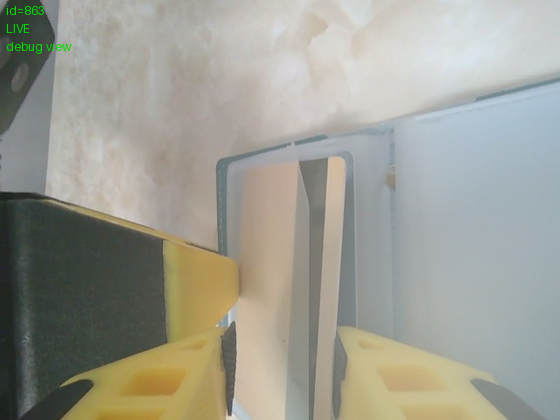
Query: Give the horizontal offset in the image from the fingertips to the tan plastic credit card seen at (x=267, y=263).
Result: Left by 0.005 m
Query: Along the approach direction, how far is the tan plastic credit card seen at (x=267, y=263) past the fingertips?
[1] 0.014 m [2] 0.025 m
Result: [2] 0.025 m
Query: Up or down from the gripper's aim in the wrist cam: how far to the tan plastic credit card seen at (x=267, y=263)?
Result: Up by 0.009 m
